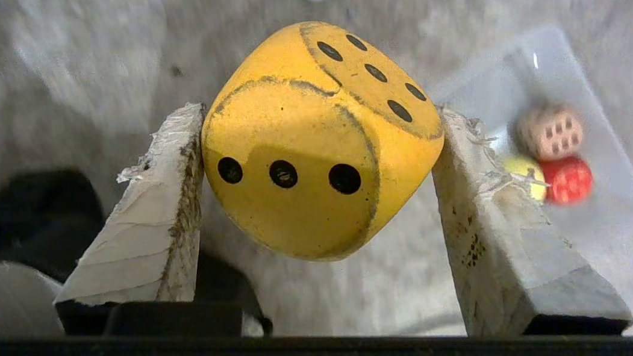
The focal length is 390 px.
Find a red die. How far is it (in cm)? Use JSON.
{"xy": [568, 174], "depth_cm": 43.4}
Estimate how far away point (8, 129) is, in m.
0.51
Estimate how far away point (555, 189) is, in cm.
44.0
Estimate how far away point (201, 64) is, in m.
0.48
